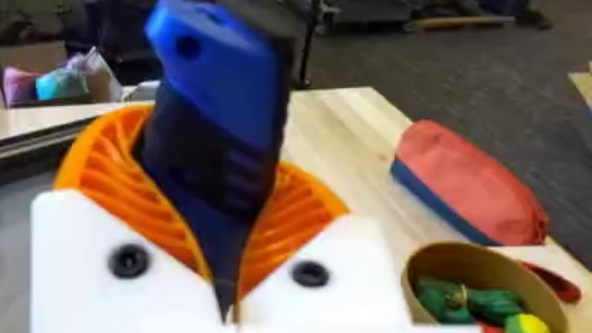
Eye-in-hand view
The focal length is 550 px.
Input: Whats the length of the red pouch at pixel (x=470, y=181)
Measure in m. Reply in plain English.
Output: In the real world, the longest dimension of the red pouch at pixel (x=470, y=181) is about 0.234 meters.
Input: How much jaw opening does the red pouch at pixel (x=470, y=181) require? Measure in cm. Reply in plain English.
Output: For the red pouch at pixel (x=470, y=181), the width is 10.4 centimeters.
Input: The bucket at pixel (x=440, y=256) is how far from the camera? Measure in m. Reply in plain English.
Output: The bucket at pixel (x=440, y=256) lies at roughly 0.548 meters from the camera.
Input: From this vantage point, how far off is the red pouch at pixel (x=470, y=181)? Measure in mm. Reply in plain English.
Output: From the lens, the red pouch at pixel (x=470, y=181) is about 712 millimeters away.
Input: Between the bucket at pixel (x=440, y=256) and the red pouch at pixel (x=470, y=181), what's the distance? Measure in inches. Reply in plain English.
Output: The vector from the bucket at pixel (x=440, y=256) to the red pouch at pixel (x=470, y=181) has a length of 8.0 inches.
